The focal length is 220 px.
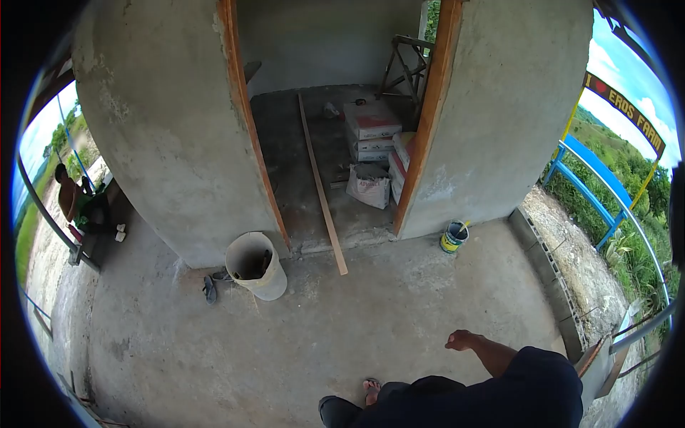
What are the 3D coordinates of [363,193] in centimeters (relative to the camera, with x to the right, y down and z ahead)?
(11.1, -16.7, 170.4)

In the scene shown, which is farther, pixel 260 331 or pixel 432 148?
pixel 260 331

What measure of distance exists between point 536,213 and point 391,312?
2.281m

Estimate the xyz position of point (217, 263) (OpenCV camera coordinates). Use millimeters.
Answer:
(-993, 365, 1416)

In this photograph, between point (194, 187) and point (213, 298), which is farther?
point (213, 298)

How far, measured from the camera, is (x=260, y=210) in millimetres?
1106

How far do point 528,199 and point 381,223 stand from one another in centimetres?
221.1

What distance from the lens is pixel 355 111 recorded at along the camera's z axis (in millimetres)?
1752

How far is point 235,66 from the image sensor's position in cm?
53.6

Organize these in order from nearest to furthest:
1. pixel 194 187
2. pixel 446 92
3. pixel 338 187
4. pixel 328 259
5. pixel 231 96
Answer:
pixel 231 96
pixel 446 92
pixel 194 187
pixel 328 259
pixel 338 187

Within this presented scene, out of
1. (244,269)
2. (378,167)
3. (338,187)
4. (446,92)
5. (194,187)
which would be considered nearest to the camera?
(446,92)

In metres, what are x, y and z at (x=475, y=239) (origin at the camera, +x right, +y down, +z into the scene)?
(1.100, 0.214, 1.673)

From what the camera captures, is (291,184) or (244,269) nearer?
(244,269)

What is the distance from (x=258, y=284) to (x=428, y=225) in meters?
1.223

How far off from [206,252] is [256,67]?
357.2 centimetres

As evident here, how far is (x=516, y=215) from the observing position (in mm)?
1689

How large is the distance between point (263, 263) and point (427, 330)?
1.159 meters

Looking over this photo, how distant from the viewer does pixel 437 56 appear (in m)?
0.697

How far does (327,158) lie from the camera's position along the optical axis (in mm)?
2205

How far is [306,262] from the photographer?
1531 mm

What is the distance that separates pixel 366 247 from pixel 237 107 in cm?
127.1

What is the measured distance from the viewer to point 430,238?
1.681m

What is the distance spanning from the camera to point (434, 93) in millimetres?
793
